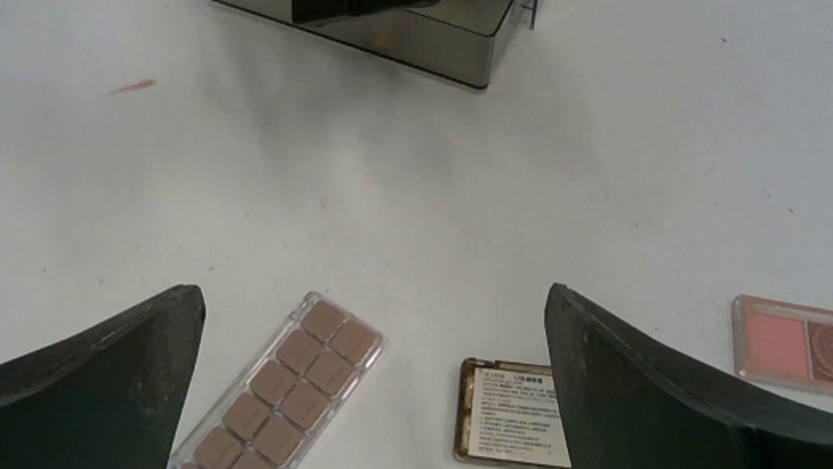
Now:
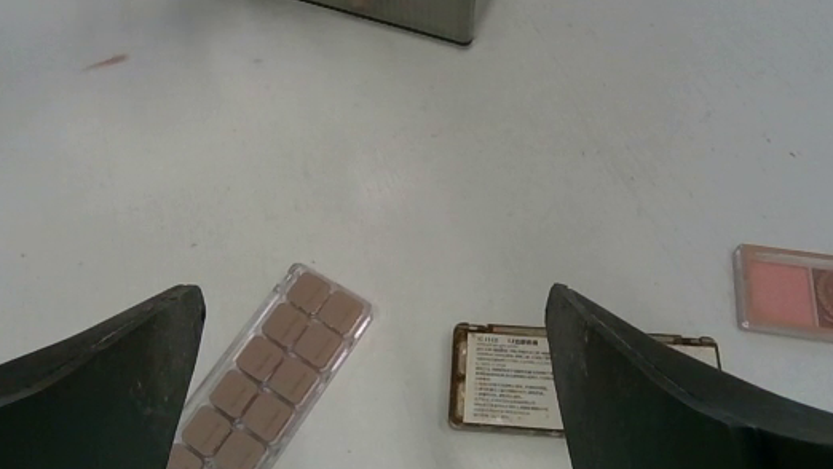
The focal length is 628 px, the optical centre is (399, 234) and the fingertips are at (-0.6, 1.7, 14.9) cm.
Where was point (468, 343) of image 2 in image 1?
[475, 378]
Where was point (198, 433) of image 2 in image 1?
[210, 453]
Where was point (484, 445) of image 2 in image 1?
out of view
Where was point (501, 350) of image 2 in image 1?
[507, 386]
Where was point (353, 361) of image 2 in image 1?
[363, 390]
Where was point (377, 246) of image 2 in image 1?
[390, 279]
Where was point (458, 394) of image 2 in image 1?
[464, 427]
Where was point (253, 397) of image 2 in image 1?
[265, 421]
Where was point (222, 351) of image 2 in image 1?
[236, 374]
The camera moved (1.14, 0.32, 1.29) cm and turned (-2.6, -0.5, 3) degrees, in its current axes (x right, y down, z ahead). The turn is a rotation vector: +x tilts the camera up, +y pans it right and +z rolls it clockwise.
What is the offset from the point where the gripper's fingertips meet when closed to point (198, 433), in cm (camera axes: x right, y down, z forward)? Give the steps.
In image 1: (210, 453)
Lens distortion: small
With the camera's turn undone = (210, 453) rotated by (2.6, 0.5, -3) degrees = (229, 430)
Disparity in x = 229 - 198 = 31 px
Pixels from centre = 229 - 399 = -170 px
Depth = (focal length · move right - pixels from centre · move ahead) / disparity = (628 · 1.14 - (-170) · 1.29) / 31 = (715.92 - (-219.3)) / 31 = 935.22 / 31 = 30.2 cm
Right of the camera ≈ -9.8 cm
Down from the camera ≈ 9.7 cm
Offset = (right, down, depth) - fingertips = (-9.8, 9.7, 30.2) - (-0.6, 1.7, 14.9) = (-9.2, 8.0, 15.3) cm
If I closed now, would that point be between the fingertips? no
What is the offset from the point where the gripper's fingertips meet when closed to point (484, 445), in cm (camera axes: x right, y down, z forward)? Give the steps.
In image 1: out of view, so can't triangulate
Depth by eye ≈ 29.9 cm
Right of the camera = (x - centre x) · depth / focal length = (484 - 399) · 29.9 / 628 = 4.0 cm
Down from the camera = (y - centre y) · depth / focal length = (445 - 234) · 29.9 / 628 = 10.0 cm
Offset = (right, down, depth) - fingertips = (4.0, 10.0, 29.9) - (-0.6, 1.7, 14.9) = (4.6, 8.3, 15.0) cm
If I closed now, would that point be between the fingertips? no
